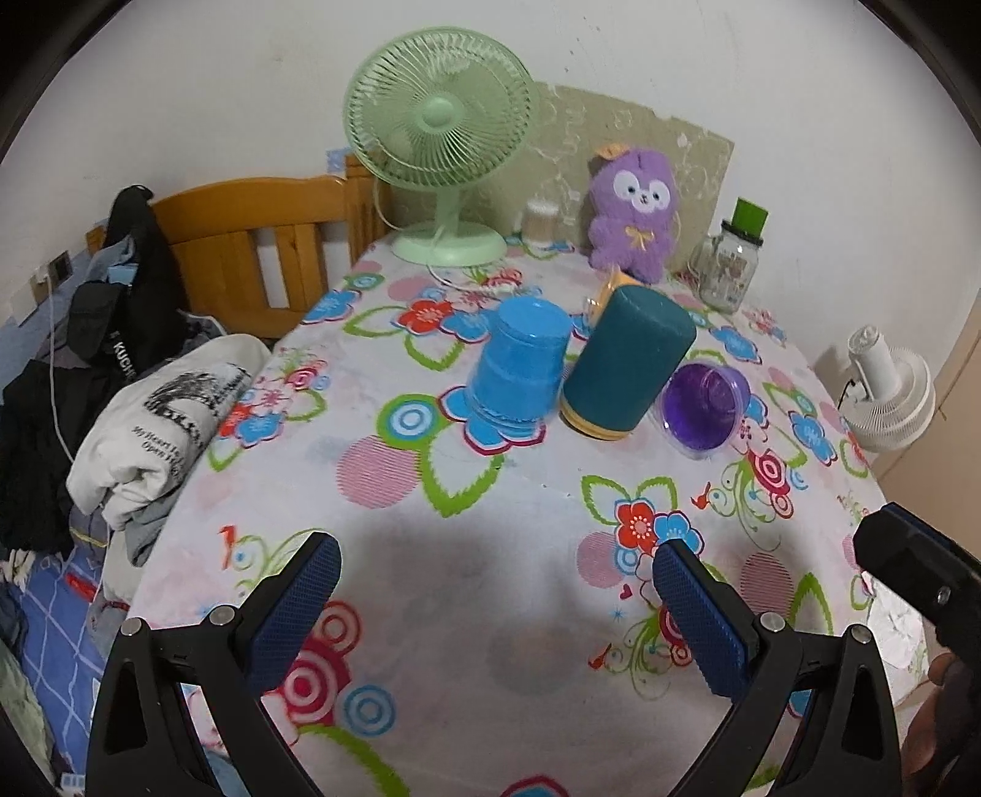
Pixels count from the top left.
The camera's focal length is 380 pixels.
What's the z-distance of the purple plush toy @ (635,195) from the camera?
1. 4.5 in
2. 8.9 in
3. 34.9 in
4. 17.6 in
4.

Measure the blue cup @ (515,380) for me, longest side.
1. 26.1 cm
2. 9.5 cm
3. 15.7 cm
2.

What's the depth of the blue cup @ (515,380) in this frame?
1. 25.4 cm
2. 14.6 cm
1.

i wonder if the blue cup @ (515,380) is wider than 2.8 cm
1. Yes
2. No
1.

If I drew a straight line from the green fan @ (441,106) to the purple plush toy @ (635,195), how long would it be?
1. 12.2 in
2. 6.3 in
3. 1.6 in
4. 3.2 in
1.

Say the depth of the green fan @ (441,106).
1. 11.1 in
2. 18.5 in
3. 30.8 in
1.

